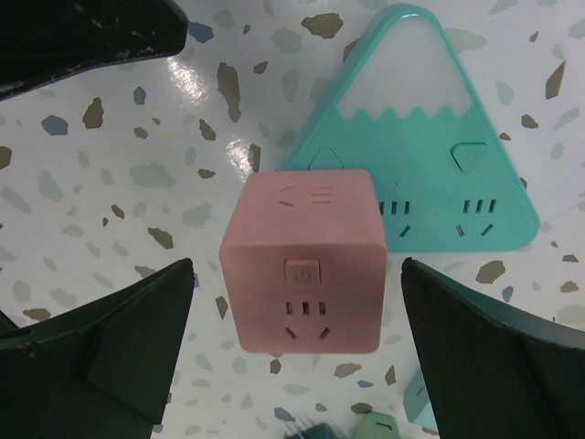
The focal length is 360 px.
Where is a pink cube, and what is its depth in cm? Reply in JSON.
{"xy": [303, 251], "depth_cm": 12.4}
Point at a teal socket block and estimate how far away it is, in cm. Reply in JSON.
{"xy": [417, 402], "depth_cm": 24.3}
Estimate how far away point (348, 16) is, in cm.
18.2
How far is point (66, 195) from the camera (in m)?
0.226
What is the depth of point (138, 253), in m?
0.237
